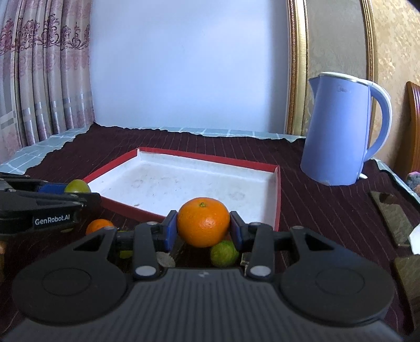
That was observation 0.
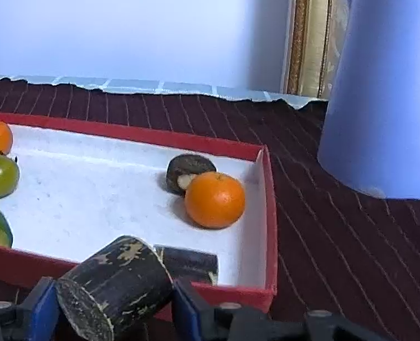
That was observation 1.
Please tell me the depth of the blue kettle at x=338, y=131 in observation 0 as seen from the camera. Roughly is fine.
About 31 centimetres

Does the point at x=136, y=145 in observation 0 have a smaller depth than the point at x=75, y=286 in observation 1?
No

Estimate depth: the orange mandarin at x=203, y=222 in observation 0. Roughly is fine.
About 12 centimetres

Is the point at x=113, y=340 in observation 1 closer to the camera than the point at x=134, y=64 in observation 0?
Yes

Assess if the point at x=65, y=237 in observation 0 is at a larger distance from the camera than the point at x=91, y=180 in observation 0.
No

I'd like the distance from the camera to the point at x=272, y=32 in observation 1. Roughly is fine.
About 86 centimetres

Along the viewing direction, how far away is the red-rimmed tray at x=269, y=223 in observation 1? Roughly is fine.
About 26 centimetres

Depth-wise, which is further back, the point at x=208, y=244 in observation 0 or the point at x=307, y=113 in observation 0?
The point at x=307, y=113 in observation 0

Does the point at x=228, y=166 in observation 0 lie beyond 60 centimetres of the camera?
No

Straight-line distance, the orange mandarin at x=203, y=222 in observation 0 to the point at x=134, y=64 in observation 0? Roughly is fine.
About 111 centimetres

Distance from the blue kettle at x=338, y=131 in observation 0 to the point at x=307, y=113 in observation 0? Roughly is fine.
About 44 centimetres

